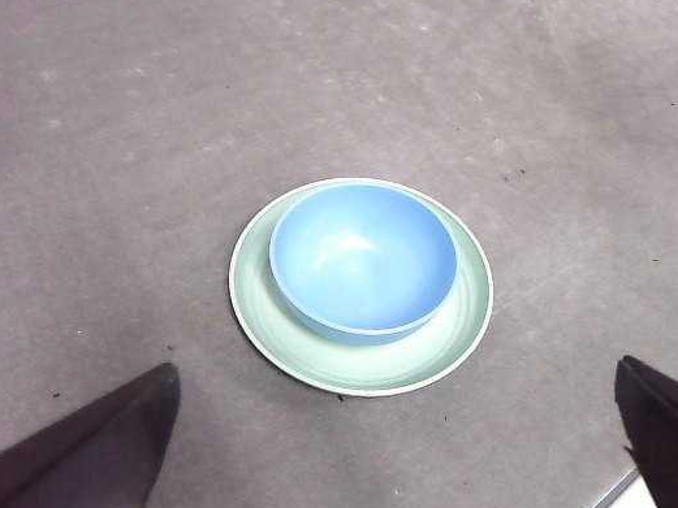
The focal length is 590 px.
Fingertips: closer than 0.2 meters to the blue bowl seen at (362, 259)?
No

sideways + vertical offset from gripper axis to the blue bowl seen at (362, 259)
In the gripper's frame, pointing the fingers straight at the blue bowl seen at (362, 259) calls for a shift of 0.032 meters to the left and 0.116 meters down.

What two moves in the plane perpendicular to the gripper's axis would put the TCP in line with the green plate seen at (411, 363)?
It's 0.007 meters to the right and 0.165 meters down in the gripper's frame.

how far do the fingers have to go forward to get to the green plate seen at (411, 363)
0.260 meters along the approach axis.

